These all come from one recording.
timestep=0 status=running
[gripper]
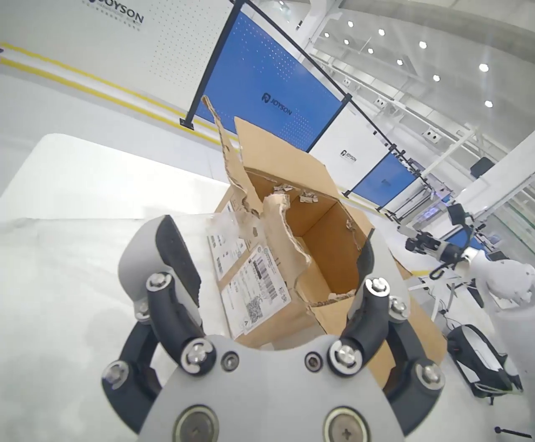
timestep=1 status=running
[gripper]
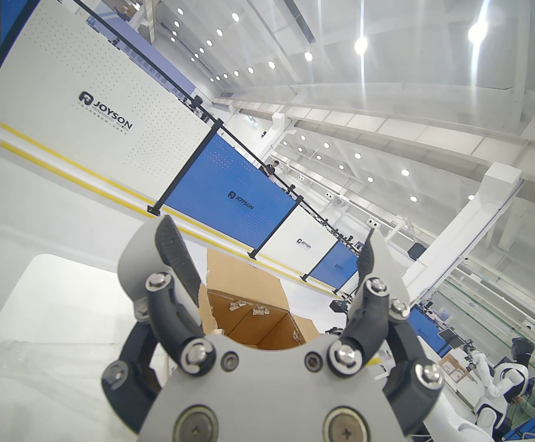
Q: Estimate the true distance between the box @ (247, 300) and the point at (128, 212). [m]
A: 1.81
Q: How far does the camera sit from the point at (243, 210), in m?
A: 2.62
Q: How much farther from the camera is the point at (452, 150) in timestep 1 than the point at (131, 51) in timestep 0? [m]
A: 4.52
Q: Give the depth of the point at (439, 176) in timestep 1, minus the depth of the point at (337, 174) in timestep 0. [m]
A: 3.89
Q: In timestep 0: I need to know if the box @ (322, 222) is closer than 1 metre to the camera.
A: Yes.
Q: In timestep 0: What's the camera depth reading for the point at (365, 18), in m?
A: 7.83
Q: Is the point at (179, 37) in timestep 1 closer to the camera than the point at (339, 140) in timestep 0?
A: No.
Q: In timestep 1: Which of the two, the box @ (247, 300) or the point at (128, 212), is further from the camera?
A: point at (128, 212)
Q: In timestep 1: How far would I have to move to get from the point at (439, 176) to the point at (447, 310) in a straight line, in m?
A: 5.50
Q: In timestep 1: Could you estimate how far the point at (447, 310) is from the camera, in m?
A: 7.83
